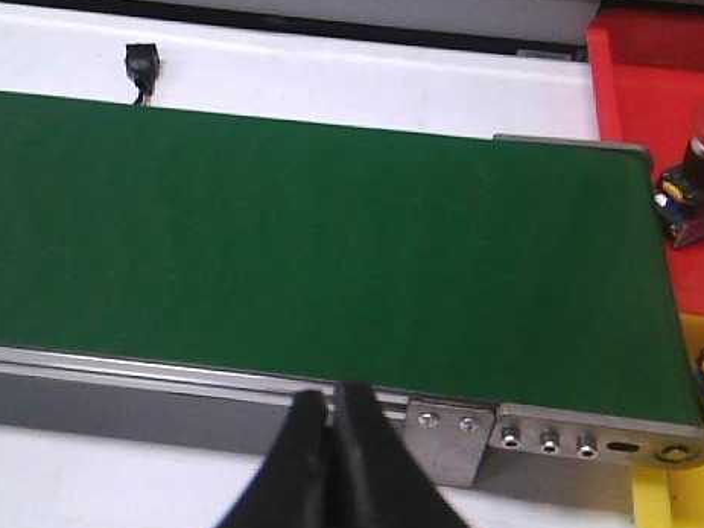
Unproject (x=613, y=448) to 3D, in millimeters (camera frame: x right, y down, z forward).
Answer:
(98, 69, 289)

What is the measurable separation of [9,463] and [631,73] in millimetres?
450

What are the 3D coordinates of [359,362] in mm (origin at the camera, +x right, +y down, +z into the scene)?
(3, 39, 294)

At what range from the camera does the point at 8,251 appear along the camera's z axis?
0.320m

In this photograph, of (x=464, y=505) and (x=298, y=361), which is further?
(x=464, y=505)

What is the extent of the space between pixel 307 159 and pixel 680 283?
0.210 metres

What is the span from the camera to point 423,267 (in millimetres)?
325

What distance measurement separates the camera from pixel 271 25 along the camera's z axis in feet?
1.794

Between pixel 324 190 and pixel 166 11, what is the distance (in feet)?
0.927

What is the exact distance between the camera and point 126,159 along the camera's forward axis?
35.8 centimetres

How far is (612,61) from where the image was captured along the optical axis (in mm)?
527

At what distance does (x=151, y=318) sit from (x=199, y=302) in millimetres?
20

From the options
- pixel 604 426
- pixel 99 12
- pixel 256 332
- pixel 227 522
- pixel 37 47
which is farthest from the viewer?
pixel 99 12

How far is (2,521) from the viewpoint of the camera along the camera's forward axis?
0.319 m

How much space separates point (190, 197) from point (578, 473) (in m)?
0.215

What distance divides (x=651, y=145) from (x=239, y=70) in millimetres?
275

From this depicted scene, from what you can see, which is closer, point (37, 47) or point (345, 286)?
point (345, 286)

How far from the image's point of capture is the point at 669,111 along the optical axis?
19.66 inches

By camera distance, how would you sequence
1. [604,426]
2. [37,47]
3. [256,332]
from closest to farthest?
[604,426], [256,332], [37,47]

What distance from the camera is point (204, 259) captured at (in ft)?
1.058

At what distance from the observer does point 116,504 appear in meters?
0.326

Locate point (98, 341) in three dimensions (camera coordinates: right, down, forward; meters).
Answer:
(-0.100, 0.031, 0.295)

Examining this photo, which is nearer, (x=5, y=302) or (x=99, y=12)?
(x=5, y=302)
